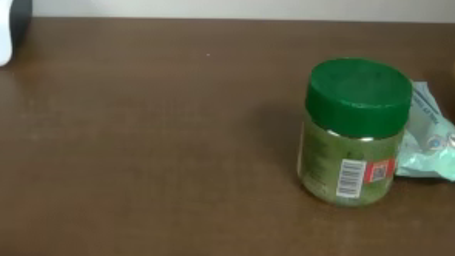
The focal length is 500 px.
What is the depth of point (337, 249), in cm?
31.6
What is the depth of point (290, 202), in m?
0.352
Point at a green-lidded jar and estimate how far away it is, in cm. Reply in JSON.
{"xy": [358, 96], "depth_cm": 31.3}
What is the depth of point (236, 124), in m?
0.435
